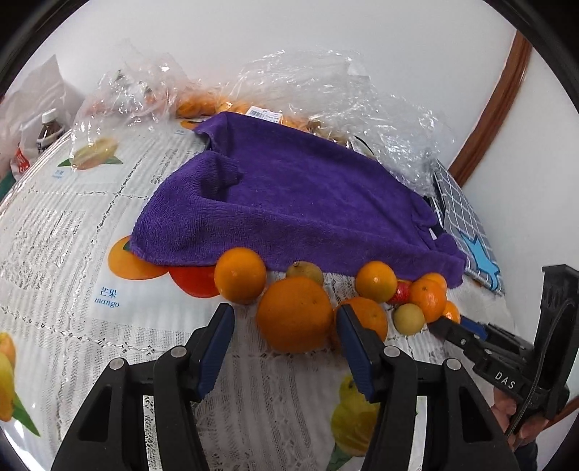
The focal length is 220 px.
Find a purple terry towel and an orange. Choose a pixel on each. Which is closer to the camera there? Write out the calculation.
Purple terry towel: pixel (290, 195), depth ≈ 22.1 cm
Orange: pixel (240, 270), depth ≈ 11.9 cm
Comparison: 11.9 < 22.1
Closer to the camera: orange
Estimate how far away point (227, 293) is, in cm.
11.9
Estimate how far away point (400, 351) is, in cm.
7.1
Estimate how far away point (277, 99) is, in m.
0.330
